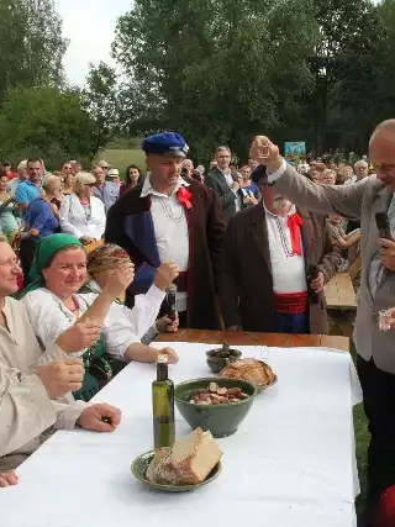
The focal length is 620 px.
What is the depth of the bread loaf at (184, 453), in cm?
173.4
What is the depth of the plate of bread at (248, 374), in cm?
247.5
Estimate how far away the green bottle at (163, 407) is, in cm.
196.8
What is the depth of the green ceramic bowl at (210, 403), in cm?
202.0
